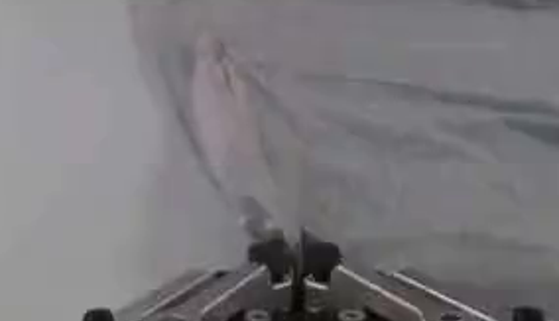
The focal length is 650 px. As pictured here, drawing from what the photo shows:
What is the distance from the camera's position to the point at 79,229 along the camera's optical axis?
0.774ft

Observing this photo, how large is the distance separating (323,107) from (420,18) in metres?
0.17

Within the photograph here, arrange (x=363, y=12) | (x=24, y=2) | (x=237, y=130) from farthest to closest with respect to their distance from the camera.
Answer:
1. (x=363, y=12)
2. (x=24, y=2)
3. (x=237, y=130)

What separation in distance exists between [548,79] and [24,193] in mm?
305

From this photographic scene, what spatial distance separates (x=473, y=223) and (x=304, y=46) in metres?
0.15

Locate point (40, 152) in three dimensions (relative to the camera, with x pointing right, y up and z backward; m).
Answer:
(-0.098, 0.003, -0.262)

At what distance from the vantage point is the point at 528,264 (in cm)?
24.9

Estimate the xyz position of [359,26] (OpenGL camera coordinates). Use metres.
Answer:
(0.049, 0.084, -0.402)

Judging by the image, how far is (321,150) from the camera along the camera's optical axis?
278 mm

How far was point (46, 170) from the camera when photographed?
0.26m

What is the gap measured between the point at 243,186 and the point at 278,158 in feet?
0.07

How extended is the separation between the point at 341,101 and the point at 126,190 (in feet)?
0.38

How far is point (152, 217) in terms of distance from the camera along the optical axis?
0.25 metres

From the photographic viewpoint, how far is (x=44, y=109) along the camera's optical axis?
0.929 feet

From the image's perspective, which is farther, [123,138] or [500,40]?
[500,40]

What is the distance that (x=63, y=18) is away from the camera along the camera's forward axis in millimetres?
346

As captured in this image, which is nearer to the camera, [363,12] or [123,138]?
[123,138]

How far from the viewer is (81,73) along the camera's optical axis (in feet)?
1.02

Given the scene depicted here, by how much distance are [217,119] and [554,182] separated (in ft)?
0.51

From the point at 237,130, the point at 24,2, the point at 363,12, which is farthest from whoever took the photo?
the point at 363,12

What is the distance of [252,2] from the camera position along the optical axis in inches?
15.77

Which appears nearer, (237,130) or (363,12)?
(237,130)

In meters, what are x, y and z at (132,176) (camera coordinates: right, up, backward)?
(-0.060, -0.006, -0.264)
